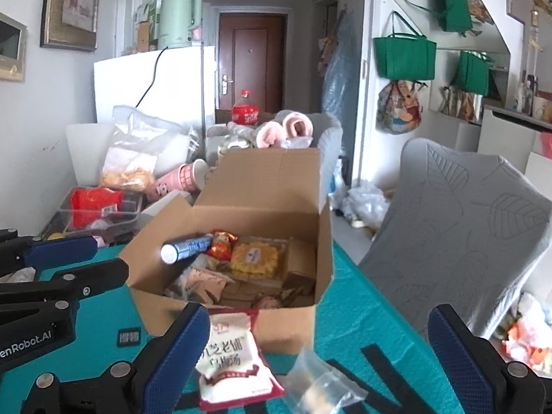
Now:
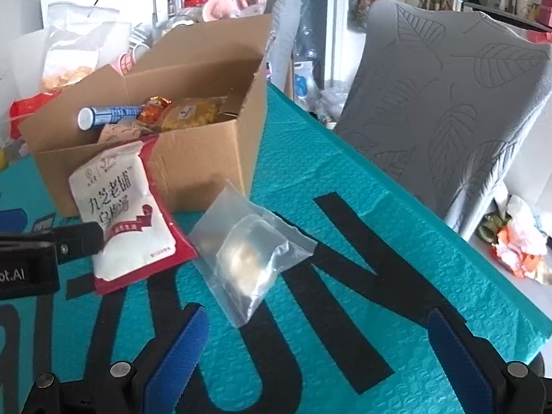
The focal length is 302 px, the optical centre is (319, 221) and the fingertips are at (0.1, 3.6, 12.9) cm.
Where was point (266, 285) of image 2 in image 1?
out of view
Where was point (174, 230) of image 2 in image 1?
[273, 379]
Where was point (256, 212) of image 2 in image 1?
[328, 368]
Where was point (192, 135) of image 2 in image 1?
[282, 313]
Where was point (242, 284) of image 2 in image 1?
out of view
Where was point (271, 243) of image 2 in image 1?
[340, 392]
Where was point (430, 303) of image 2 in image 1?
out of view
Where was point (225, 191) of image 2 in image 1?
[304, 351]
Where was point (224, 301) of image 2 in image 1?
out of view
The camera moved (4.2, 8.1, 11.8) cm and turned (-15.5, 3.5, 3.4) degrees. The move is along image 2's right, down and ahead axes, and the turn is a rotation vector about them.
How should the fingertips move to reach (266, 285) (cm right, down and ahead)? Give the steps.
Same point in image 1: out of view, so can't triangulate
Estimated depth ~ 19.1 cm
Right of the camera ~ -3.5 cm
Down from the camera ~ 4.1 cm
Offset = (right, down, depth) - fingertips = (-3.5, 4.1, 19.1) - (0.1, 3.6, 12.9) = (-3.6, 0.5, 6.2) cm
Between the fingers? no
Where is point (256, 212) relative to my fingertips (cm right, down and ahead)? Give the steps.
Same point in image 1: (328, 368)
Lens distortion: too large to triangulate
Estimated depth ~ 20.5 cm
Right of the camera = (x - centre x) * depth / focal length = (256 - 319) * 20.5 / 302 = -4.3 cm
Down from the camera = (y - centre y) * depth / focal length = (212 - 221) * 20.5 / 302 = -0.6 cm
Offset = (right, down, depth) - fingertips = (-4.3, -0.6, 20.5) - (0.1, 3.6, 12.9) = (-4.4, -4.2, 7.6) cm
Between the fingers? no
